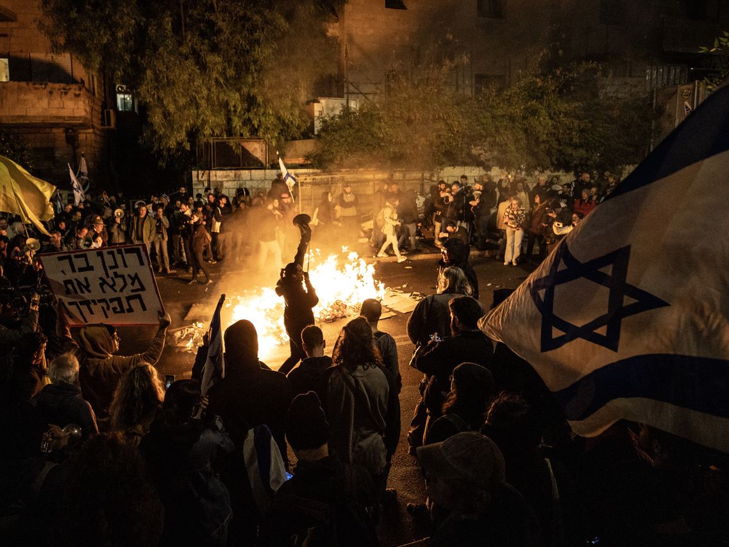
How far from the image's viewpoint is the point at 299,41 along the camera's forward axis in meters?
23.5

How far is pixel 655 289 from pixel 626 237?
0.24 meters

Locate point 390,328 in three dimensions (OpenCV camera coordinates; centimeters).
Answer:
(45, 95, 1085)

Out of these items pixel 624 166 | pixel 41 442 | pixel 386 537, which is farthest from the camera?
pixel 624 166

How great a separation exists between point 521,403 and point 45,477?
9.22ft

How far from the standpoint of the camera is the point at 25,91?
2495 centimetres

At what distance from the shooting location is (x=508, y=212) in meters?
16.2

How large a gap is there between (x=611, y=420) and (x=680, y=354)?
1.26 feet

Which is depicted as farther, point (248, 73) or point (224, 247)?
point (248, 73)

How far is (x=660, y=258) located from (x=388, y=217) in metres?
14.8

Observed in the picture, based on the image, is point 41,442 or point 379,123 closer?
point 41,442

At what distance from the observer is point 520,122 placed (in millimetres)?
24312

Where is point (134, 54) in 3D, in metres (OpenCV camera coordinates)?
(-7.84, -7.48, 21.60)

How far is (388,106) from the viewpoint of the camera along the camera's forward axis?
2292 cm

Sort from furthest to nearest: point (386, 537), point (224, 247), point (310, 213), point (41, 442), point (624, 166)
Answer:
point (624, 166) → point (310, 213) → point (224, 247) → point (386, 537) → point (41, 442)

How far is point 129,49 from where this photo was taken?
843 inches

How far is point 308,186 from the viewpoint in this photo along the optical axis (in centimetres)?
2028

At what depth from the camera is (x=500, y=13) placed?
2920 centimetres

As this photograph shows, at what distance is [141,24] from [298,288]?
1784cm

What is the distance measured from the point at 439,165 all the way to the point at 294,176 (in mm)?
5889

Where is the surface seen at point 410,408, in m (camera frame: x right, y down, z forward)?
(0.55, 1.62, 7.53)

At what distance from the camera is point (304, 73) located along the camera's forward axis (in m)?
23.4
